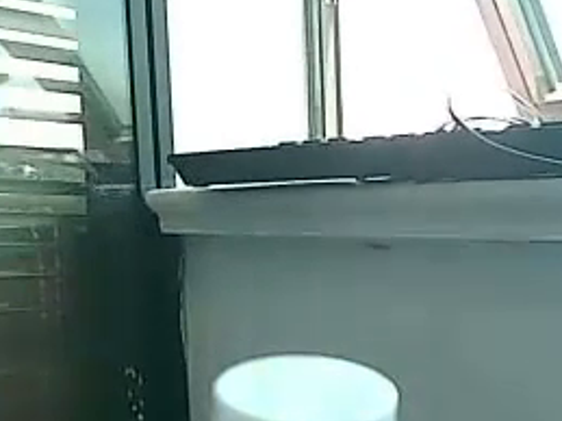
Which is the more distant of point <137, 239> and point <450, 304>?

Point <137, 239>.

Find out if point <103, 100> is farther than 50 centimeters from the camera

Yes.

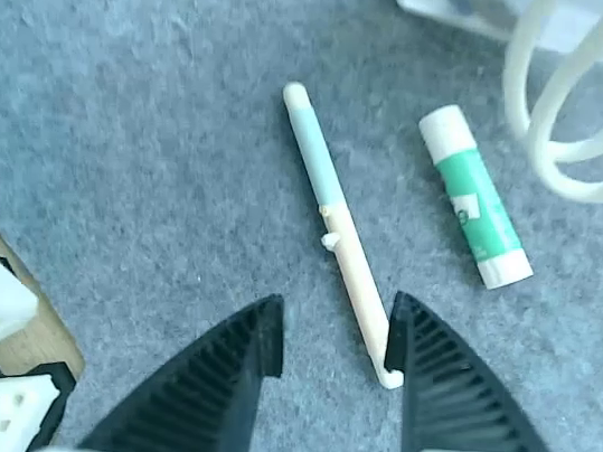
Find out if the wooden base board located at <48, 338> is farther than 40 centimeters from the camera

No.

